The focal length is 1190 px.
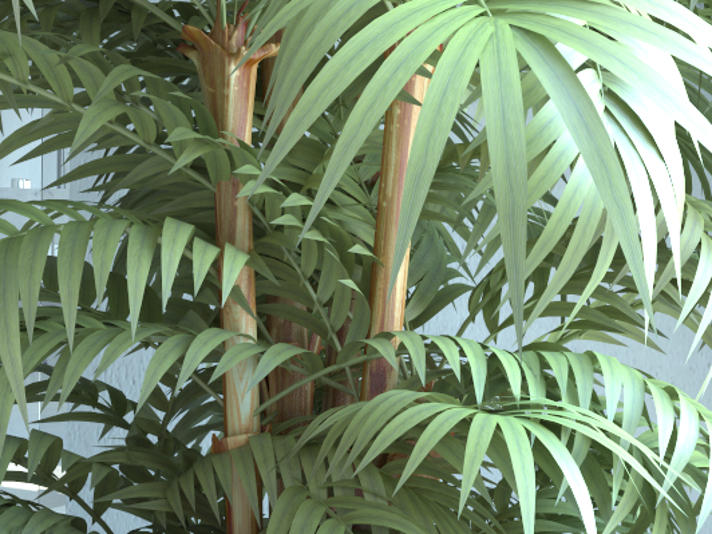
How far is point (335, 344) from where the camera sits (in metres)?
0.76

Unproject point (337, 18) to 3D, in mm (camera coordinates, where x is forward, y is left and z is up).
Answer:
(373, 6, 78)

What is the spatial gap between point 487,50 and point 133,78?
408 millimetres

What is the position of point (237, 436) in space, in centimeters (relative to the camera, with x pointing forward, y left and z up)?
(75, 7, -11)

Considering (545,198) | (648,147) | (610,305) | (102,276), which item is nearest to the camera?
(648,147)

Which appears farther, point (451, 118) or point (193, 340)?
point (193, 340)

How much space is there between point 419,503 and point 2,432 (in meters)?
0.24

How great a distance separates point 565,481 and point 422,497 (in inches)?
4.2

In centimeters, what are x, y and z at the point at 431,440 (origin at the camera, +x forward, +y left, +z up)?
(53, -3, -8)

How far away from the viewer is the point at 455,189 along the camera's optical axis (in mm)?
862

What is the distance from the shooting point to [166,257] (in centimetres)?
66

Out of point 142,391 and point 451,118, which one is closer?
point 451,118

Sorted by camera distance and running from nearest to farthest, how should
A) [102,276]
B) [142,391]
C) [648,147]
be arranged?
[648,147], [102,276], [142,391]

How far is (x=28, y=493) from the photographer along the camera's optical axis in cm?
188

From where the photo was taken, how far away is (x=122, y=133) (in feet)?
2.35

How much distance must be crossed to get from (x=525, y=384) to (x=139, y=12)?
1.14ft

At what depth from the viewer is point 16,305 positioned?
62 cm

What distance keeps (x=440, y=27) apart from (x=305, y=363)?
1.48 ft

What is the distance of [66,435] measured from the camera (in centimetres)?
188

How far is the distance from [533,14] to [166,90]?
0.38 m

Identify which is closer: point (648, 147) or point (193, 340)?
point (648, 147)

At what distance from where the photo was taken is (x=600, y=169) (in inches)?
12.2

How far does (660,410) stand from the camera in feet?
2.07
